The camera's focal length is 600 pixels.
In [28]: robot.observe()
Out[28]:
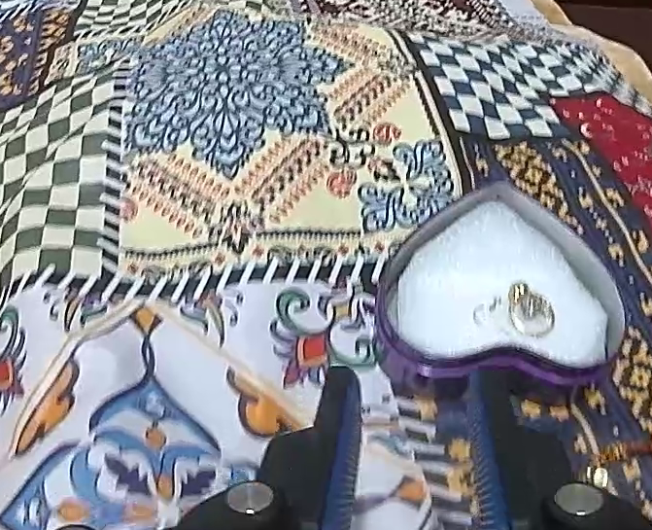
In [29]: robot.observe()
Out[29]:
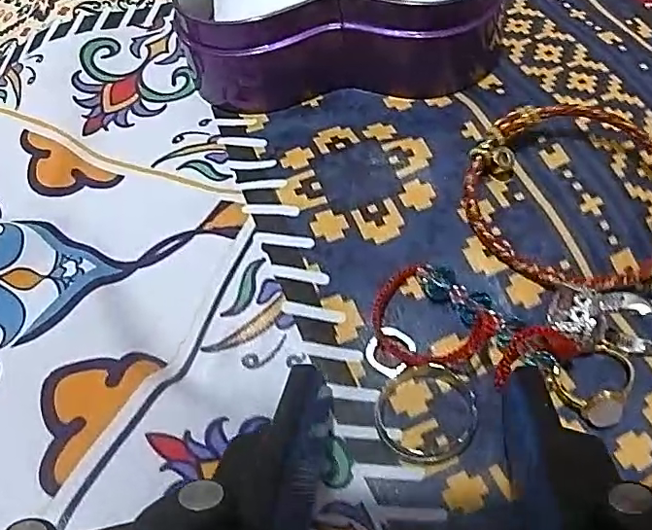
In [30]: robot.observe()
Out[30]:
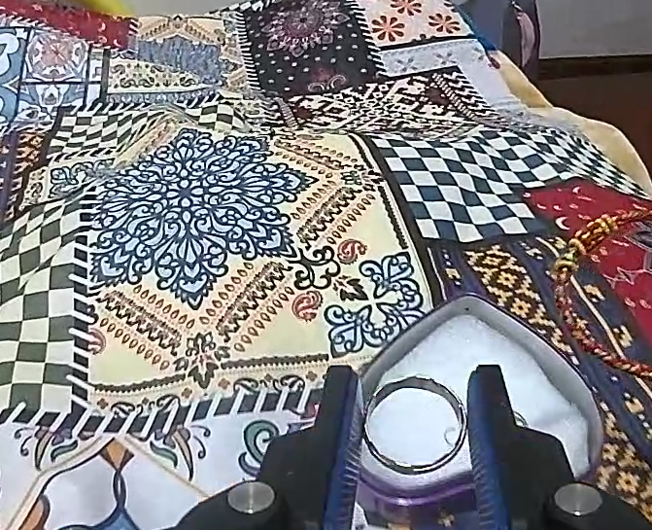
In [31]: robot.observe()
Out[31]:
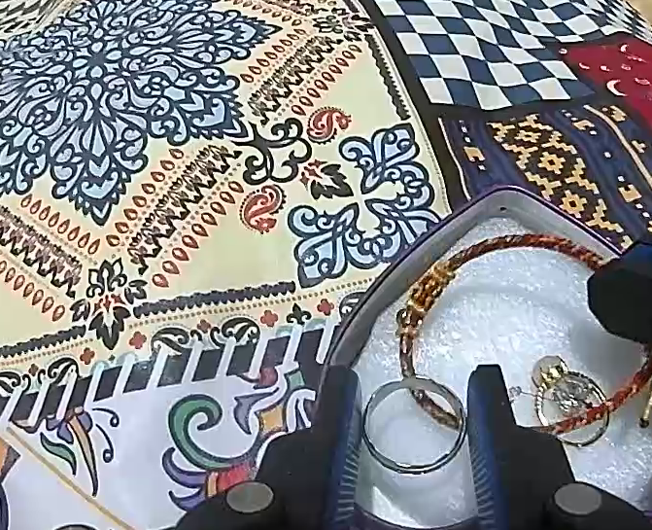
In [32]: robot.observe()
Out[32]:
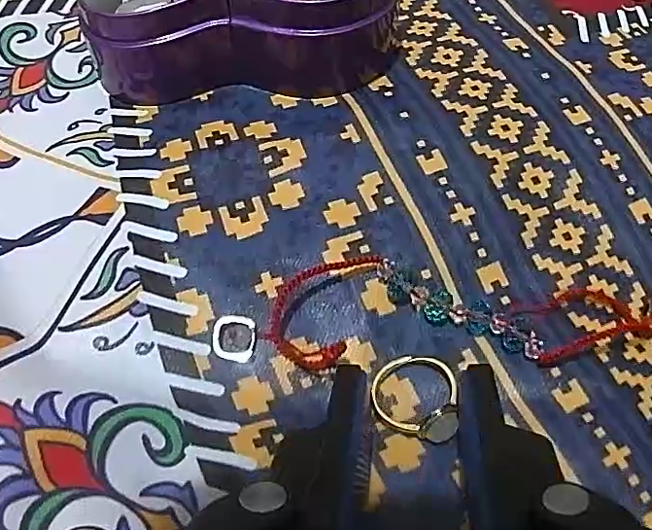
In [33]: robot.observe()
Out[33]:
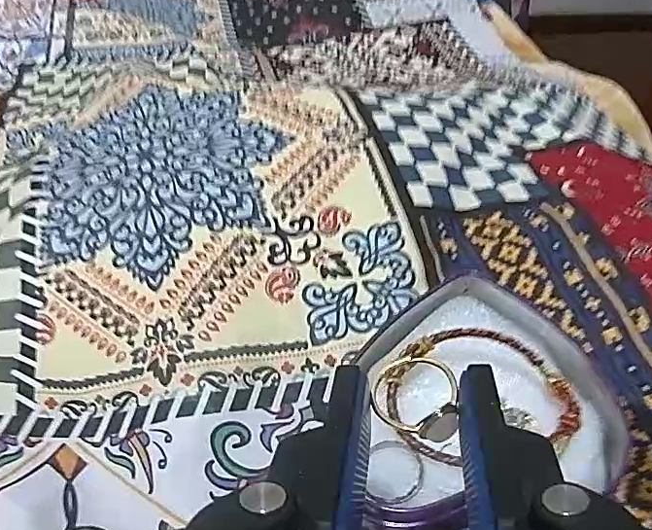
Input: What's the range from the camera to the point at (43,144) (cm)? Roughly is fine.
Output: 30 centimetres
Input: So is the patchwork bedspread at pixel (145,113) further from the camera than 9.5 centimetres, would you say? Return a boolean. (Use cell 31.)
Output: true
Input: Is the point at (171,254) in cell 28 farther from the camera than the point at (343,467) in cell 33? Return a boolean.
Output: true
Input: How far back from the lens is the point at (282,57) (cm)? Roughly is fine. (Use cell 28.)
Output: 33 centimetres
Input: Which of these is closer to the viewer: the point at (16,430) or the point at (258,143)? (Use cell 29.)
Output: the point at (16,430)
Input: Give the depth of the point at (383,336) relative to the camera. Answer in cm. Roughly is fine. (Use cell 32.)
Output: 14 centimetres
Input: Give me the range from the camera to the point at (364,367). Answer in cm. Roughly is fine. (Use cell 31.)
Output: 14 centimetres
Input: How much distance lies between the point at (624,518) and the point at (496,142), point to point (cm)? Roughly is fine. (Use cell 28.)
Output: 28 centimetres
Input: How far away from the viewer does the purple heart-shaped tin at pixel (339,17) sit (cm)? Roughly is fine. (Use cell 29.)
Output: 16 centimetres
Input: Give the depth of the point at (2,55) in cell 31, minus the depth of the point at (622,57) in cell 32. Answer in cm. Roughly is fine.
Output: 5 centimetres
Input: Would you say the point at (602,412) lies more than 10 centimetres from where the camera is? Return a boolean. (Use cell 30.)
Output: true
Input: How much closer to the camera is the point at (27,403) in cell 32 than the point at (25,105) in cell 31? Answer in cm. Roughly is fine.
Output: 10 centimetres
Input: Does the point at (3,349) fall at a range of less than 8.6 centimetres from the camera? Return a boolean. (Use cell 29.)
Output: false
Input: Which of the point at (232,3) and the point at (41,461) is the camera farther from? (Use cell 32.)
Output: the point at (232,3)
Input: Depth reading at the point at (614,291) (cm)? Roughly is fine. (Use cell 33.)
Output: 25 centimetres
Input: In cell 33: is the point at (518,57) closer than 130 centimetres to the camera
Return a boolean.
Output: true
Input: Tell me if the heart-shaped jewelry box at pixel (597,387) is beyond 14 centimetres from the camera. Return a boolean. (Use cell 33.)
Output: true
